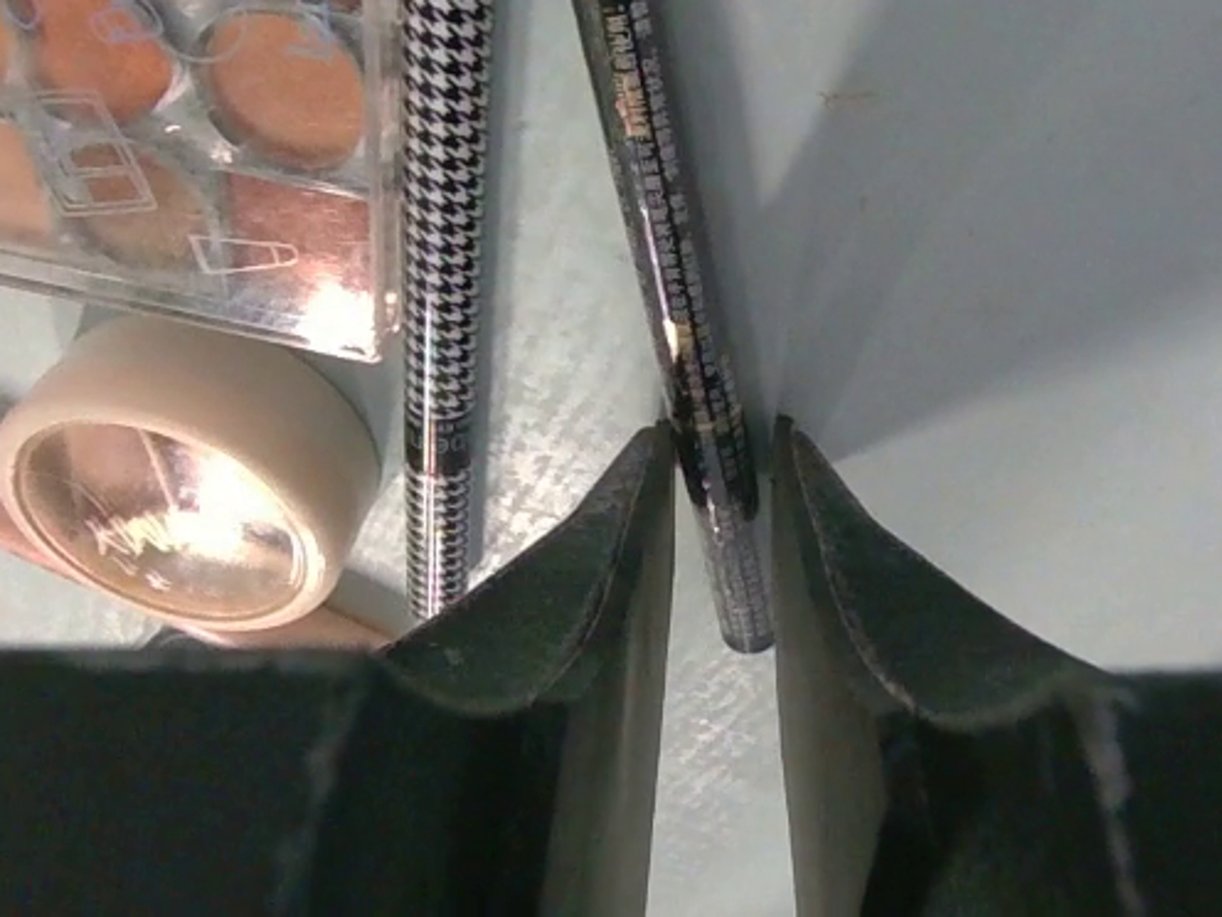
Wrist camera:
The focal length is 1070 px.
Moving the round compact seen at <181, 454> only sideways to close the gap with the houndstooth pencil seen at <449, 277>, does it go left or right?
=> Right
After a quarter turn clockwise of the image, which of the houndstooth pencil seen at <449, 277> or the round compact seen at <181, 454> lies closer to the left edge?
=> The round compact
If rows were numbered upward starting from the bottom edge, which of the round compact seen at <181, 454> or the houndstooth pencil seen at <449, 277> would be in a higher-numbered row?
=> The houndstooth pencil
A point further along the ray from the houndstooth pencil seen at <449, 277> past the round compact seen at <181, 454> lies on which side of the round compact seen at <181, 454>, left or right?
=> Left
